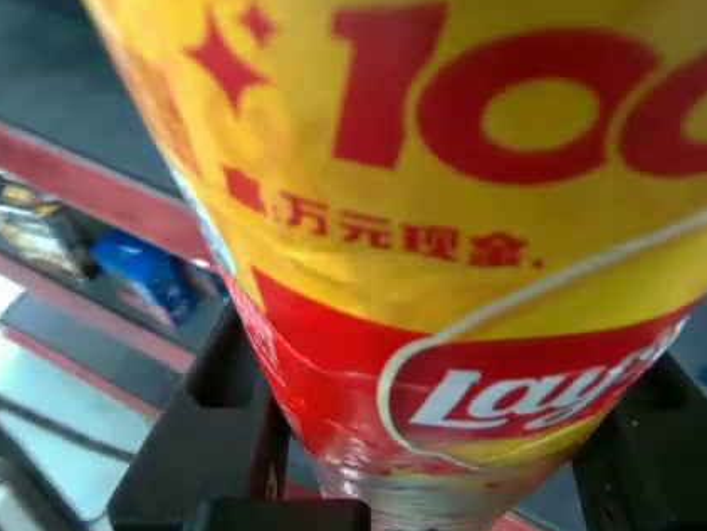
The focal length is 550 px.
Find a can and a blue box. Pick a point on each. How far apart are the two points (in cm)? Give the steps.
Can: pixel (491, 143), depth ~ 3.9 cm
Blue box: pixel (143, 268), depth ~ 68.6 cm
Gap across the image ~ 30.8 cm
Depth gap = 68.6 - 3.9 = 64.7 cm
Straight-line distance = sqrt(gap across the image**2 + depth gap**2) = sqrt(30.8**2 + 64.7**2) = 71.7 cm
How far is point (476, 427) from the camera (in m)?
0.071
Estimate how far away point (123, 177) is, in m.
0.408
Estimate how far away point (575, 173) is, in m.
0.041
